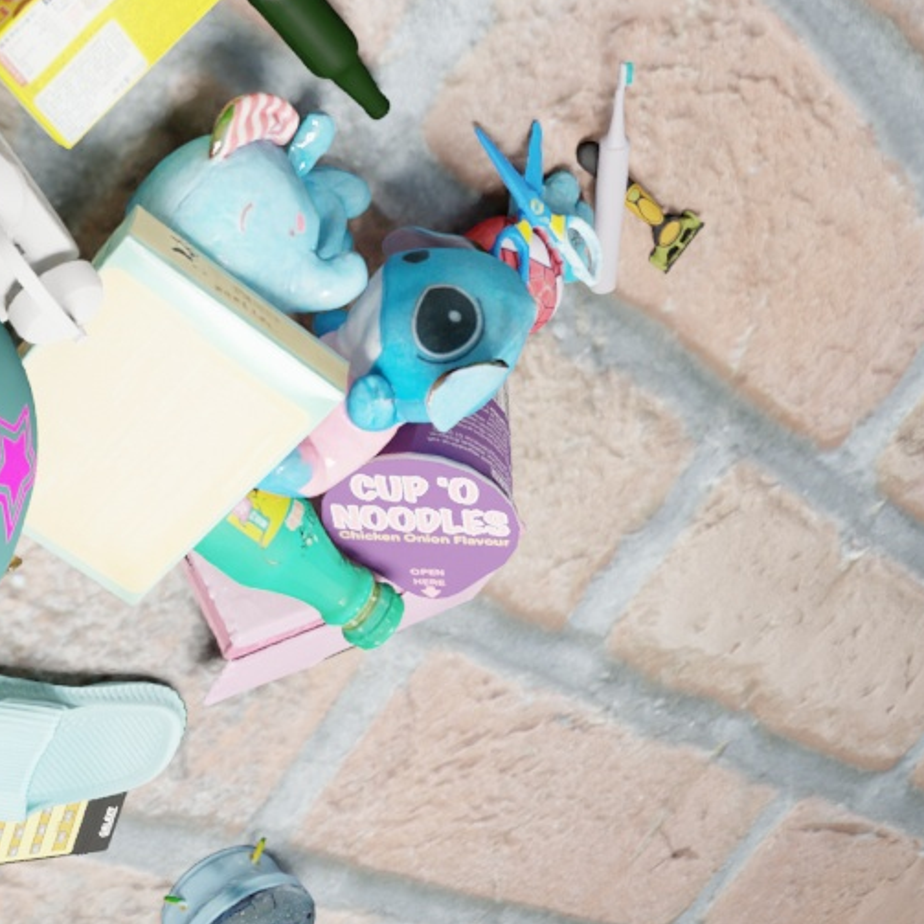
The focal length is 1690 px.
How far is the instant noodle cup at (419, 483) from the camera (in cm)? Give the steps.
Opposite edges: (317, 507), (511, 440)
Physical size ≈ 13.1 cm
Size in the image = √((511 - 317)² + (507 - 440)²) = 205 px
Distance = focal length · physical size / size in the image = 1690 · 13.1 / 205 = 108.0 cm
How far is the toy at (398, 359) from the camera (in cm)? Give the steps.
Opposite edges: (471, 245), (294, 497)
Physical size ≈ 17.6 cm
Size in the image = √((471 - 294)² + (497 - 245)²) = 308 px
Distance = focal length · physical size / size in the image = 1690 · 17.6 / 308 = 96.6 cm
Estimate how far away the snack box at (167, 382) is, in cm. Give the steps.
Opposite edges: (250, 291), (54, 556)
Physical size ≈ 17.8 cm
Size in the image = √((250 - 54)² + (556 - 291)²) = 330 px
Distance = focal length · physical size / size in the image = 1690 · 17.8 / 330 = 91.2 cm
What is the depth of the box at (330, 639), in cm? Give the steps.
Opposite edges: (203, 617), (485, 582)
Physical size ≈ 19.3 cm
Size in the image = √((485 - 203)² + (617 - 582)²) = 284 px
Distance = focal length · physical size / size in the image = 1690 · 19.3 / 284 = 114.8 cm
